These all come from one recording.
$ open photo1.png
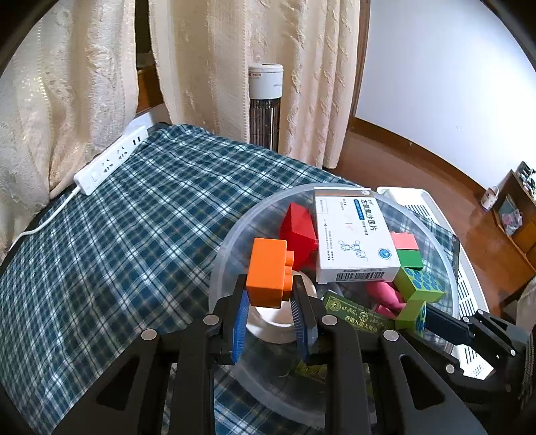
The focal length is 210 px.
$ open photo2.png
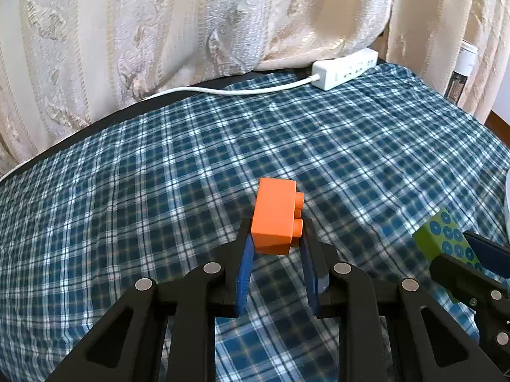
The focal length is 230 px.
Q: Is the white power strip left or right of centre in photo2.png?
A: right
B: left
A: A
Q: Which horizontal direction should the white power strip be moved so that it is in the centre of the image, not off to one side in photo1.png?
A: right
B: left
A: A
